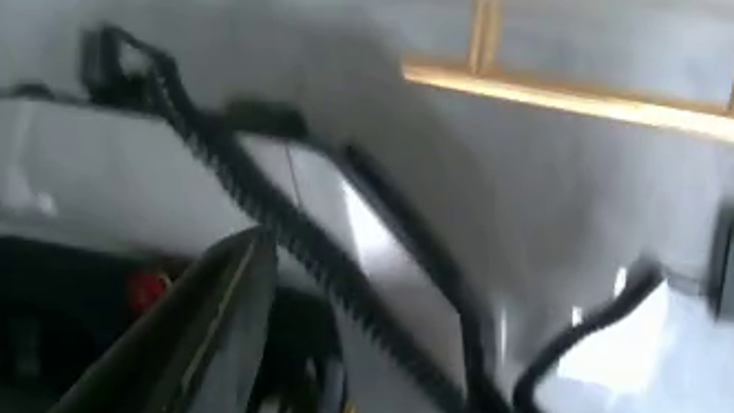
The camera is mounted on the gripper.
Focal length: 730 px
depth reading for pixel 394,102 ... 73cm
depth reading for pixel 226,195 ... 49cm
depth reading for pixel 441,279 ... 50cm
depth reading for pixel 609,400 ... 73cm
depth reading for pixel 613,286 ... 71cm
depth reading for pixel 436,208 ... 73cm
